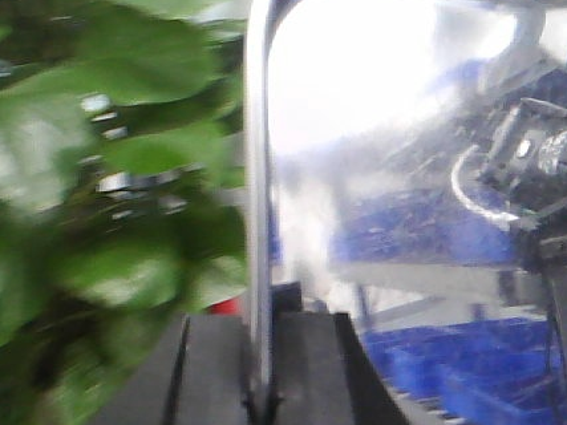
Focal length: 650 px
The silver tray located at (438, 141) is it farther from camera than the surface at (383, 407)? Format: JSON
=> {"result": true}
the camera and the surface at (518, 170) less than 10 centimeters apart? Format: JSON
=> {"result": false}
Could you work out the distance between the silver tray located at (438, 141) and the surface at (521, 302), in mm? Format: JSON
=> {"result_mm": 81}
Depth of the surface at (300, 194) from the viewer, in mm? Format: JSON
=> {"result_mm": 185}
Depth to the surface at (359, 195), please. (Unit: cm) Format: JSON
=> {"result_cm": 19.4}
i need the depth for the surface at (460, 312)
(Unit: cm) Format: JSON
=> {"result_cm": 25.0}
